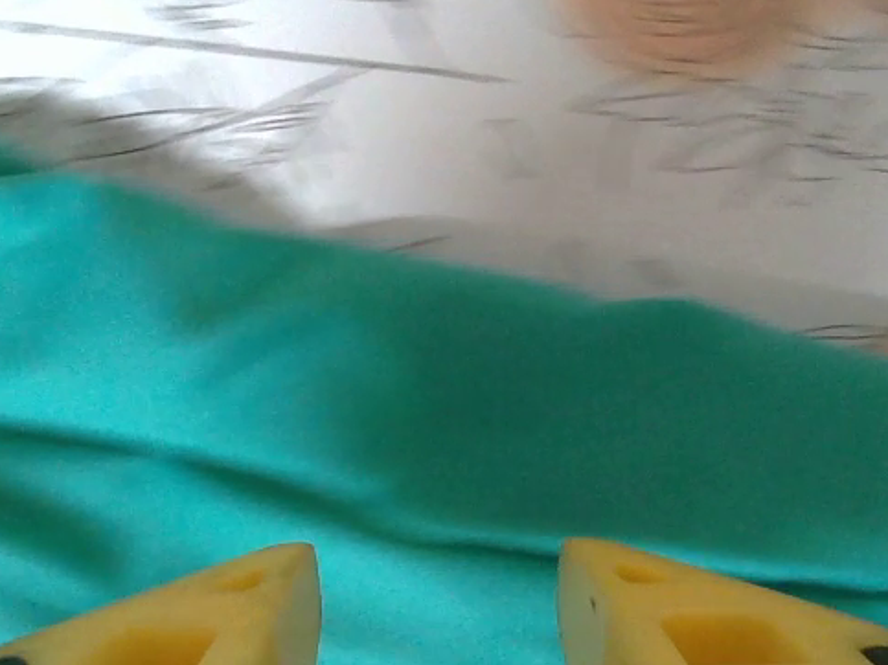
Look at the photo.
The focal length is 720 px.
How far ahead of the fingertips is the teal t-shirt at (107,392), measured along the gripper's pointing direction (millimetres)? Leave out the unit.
40
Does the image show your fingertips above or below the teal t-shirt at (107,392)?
below
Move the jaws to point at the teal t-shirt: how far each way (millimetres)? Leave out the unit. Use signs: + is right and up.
[-59, 2]
